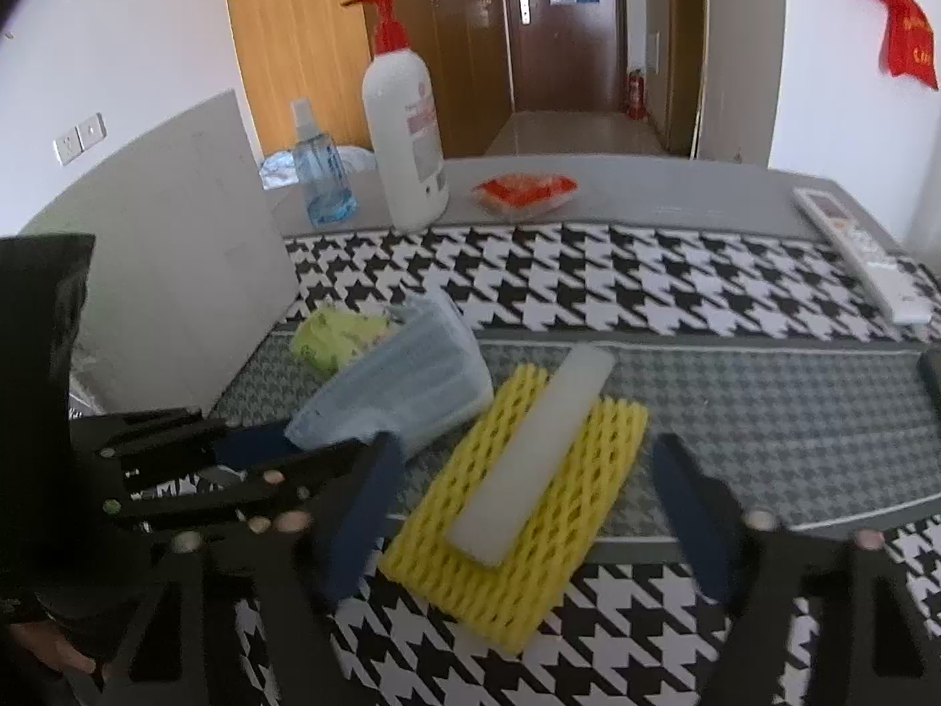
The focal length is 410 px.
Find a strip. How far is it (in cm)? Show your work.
Location: (539, 450)
Endpoints: (511, 436), (560, 468)
Size in pixels = √((560 - 511)² + (468 - 436)²) = 59 px
Real size ≈ 2.2 cm
Distance from the camera = focal length · real size / size in pixels = 410 · 2.2 / 59 = 15.3 cm
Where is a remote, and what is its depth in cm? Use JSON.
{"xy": [860, 249], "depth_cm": 23.7}
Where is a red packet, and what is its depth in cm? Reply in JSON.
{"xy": [525, 189], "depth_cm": 31.0}
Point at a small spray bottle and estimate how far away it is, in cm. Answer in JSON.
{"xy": [321, 175], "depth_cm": 32.7}
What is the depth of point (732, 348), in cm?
20.5
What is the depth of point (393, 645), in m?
0.111
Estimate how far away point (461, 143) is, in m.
2.090
